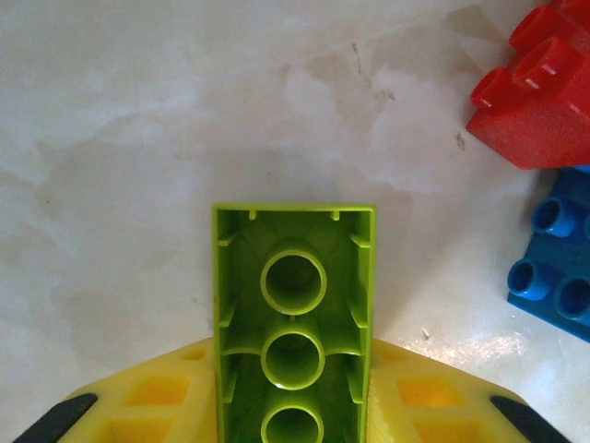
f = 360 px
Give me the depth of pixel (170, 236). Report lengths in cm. Along the camera's viewing axis, pixel (170, 236) is 9.2cm out.
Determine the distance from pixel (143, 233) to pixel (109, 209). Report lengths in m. Pixel (143, 233) and pixel (109, 209) sit about 0.010m from each other.
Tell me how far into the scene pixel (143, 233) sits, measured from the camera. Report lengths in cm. Seen from the camera, pixel (143, 233) lies at a depth of 9.2cm.
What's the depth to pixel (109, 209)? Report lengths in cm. Pixel (109, 209) has a depth from the camera of 9.1cm.
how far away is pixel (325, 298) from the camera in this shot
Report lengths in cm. The distance from the camera to pixel (325, 298) is 8.7cm.
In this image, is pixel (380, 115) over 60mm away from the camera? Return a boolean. True
